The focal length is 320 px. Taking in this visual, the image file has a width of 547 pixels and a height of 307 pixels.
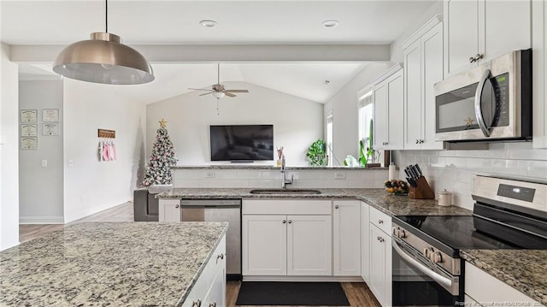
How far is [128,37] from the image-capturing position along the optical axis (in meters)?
3.46

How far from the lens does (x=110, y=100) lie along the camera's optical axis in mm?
7176

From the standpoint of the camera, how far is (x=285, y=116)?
912 cm

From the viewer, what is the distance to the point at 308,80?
22.7 ft

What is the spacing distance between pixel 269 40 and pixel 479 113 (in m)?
2.54

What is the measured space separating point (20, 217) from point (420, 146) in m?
6.56

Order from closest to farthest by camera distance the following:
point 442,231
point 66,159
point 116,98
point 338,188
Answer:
point 442,231 → point 338,188 → point 66,159 → point 116,98

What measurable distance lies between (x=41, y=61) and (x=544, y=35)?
467 cm

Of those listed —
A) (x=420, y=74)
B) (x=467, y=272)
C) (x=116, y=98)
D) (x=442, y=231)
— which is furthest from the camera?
(x=116, y=98)

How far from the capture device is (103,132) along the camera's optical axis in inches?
271

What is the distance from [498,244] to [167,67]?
617 centimetres

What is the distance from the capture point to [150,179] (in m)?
8.15

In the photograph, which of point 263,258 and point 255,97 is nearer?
point 263,258

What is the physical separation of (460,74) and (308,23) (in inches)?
66.9

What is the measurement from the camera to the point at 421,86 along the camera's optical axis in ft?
7.70

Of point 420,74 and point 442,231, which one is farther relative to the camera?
point 420,74

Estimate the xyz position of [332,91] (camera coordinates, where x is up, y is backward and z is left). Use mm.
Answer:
(1407, -7289, -1339)

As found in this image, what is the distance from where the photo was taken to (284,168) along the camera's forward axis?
3498mm

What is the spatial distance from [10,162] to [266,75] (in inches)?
201

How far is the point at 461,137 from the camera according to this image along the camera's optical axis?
175 cm

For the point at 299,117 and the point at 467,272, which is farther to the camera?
the point at 299,117

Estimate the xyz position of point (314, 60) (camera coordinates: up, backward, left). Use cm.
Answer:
(108, -371, -48)

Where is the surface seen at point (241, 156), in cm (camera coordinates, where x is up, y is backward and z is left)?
(-7, -896, 90)
